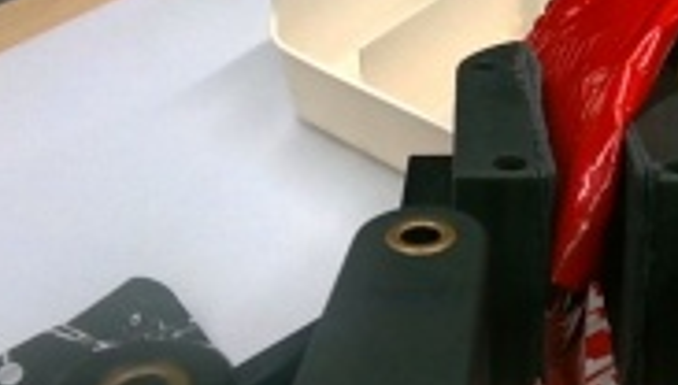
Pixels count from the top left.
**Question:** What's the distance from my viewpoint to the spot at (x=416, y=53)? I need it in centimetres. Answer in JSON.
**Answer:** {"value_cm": 37.8}

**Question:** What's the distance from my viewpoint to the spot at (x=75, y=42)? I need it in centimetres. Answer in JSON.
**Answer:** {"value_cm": 47.1}

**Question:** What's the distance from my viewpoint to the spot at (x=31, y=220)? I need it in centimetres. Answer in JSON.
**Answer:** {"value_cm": 37.5}

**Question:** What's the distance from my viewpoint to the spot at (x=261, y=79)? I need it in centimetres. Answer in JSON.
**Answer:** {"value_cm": 43.9}

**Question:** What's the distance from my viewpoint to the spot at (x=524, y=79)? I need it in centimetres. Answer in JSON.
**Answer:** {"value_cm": 10.4}

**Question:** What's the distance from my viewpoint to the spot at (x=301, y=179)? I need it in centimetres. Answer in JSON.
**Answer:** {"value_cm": 38.2}

